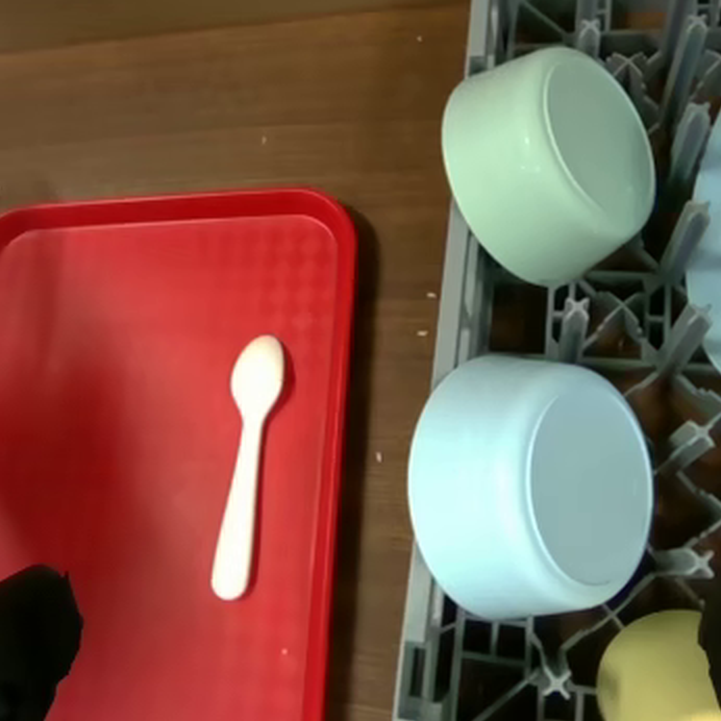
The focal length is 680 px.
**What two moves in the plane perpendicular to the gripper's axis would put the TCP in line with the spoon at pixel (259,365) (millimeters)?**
Left 79 millimeters; down 108 millimeters

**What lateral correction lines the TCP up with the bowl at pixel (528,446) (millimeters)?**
Right 53 millimeters

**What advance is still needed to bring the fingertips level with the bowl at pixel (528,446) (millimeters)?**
145 millimeters

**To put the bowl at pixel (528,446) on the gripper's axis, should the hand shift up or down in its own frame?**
Down

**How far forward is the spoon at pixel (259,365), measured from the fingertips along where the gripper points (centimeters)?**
30.1 centimeters

